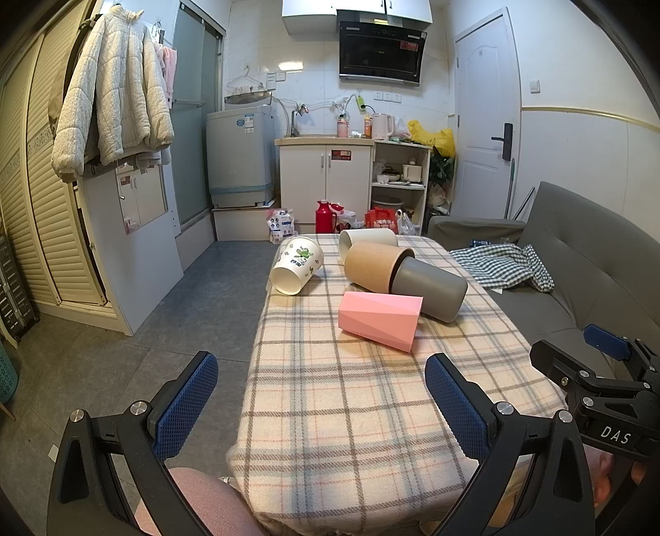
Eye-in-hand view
**The spot at (271, 234) is how far from the camera? Give it in centimeters.**
about 193cm

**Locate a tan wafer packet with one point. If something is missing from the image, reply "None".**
None

**Using depth, how far is the spot at (242, 274) from the tan cup at pixel (373, 264)? Give it in centimeters. If something is missing from the image, reply "None".**
about 129cm

**Is the spot at (337, 197) set back farther from the camera than the grey cup at pixel (431, 289)? Reply YES or NO. If something is missing from the image, reply "None".**
YES

**Is the gap between the camera and the pink faceted cup smaller than 40cm? Reply YES or NO. If something is missing from the image, reply "None".**
YES

**How far is the plaid table at pixel (351, 412) from me, looking through this camera? Give it in centimeters. If something is missing from the image, reply "None".**
about 23cm

